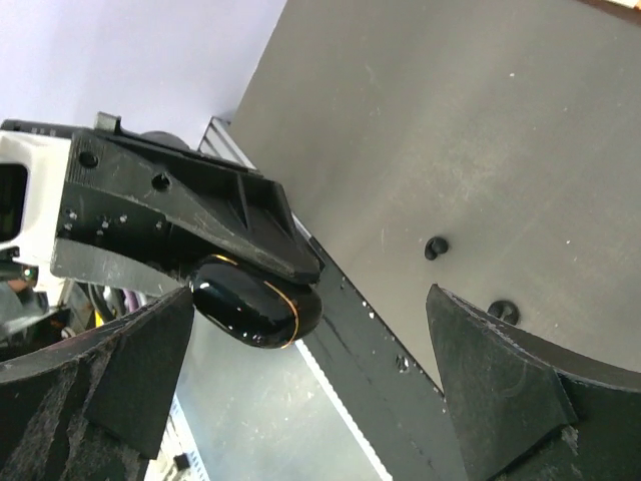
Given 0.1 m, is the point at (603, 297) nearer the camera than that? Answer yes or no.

No.

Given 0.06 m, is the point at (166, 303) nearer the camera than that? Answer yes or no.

No.

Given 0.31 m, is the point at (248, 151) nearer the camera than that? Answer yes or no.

No.

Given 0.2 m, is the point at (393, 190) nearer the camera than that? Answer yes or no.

No.

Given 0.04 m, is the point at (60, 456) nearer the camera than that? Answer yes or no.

No.

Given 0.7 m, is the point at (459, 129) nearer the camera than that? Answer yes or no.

Yes.

